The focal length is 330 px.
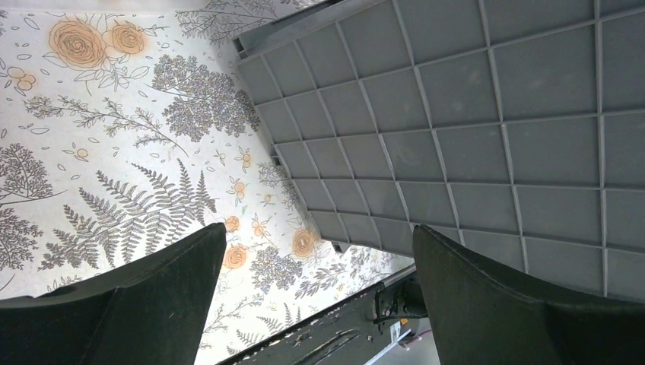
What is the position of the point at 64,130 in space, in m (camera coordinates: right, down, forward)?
(-0.218, -0.047, 0.271)

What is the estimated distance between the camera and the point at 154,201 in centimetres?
32.2

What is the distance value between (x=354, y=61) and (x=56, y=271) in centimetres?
30.1

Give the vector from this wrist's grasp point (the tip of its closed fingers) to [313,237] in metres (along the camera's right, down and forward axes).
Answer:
(-0.013, 0.056, 0.325)

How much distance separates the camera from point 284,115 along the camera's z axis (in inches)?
14.22

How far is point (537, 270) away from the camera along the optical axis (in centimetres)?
26.9

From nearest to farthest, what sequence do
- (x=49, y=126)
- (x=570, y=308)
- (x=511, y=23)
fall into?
(x=570, y=308), (x=511, y=23), (x=49, y=126)

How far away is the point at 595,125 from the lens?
0.190 meters

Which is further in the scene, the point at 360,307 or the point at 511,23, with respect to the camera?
the point at 360,307

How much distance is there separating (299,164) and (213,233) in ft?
0.892

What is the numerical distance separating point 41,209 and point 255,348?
0.275m

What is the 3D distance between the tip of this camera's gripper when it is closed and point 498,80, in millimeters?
155

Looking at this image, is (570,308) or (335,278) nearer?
(570,308)

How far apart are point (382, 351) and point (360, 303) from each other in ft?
0.385

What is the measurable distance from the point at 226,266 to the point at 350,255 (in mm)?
221

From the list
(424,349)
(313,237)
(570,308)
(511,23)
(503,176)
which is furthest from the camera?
(424,349)

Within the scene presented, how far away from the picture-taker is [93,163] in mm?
286

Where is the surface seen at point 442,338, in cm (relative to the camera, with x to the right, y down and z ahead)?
(4.1, 5.3, 11.2)

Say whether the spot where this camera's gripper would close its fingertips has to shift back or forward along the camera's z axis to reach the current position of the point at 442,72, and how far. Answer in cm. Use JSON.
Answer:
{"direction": "forward", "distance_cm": 7.8}

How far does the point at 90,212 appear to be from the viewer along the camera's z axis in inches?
11.20

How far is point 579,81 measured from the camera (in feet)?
0.601

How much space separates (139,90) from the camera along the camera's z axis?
0.311 m

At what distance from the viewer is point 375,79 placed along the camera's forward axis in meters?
0.264

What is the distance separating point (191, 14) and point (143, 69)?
85mm

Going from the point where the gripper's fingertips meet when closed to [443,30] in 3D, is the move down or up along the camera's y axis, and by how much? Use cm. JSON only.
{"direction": "up", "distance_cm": 12.0}

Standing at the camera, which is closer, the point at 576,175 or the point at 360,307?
the point at 576,175

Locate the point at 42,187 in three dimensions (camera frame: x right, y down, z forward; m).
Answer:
(-0.228, 0.001, 0.261)
